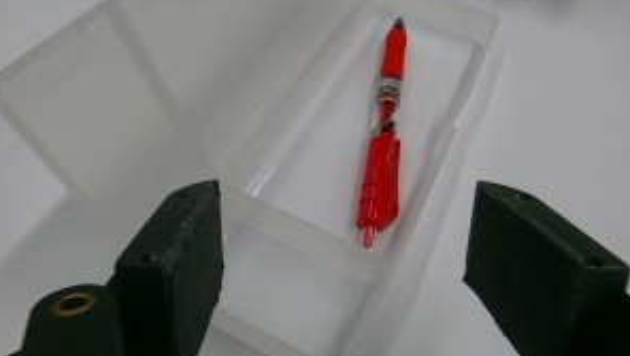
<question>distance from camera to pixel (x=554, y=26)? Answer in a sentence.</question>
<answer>The distance between the lens and pixel (x=554, y=26) is 28.9cm.</answer>
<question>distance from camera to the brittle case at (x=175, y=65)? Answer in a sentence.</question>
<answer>The distance between the lens and the brittle case at (x=175, y=65) is 15.1cm.</answer>
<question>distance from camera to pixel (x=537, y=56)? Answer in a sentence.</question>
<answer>The distance between the lens and pixel (x=537, y=56) is 26.9cm.</answer>
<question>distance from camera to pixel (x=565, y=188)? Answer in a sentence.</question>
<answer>The distance between the lens and pixel (x=565, y=188) is 21.3cm.</answer>
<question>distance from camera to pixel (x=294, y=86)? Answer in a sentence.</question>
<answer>The distance between the lens and pixel (x=294, y=86) is 23.6cm.</answer>
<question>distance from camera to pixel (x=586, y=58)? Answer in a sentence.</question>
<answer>The distance between the lens and pixel (x=586, y=58) is 27.2cm.</answer>
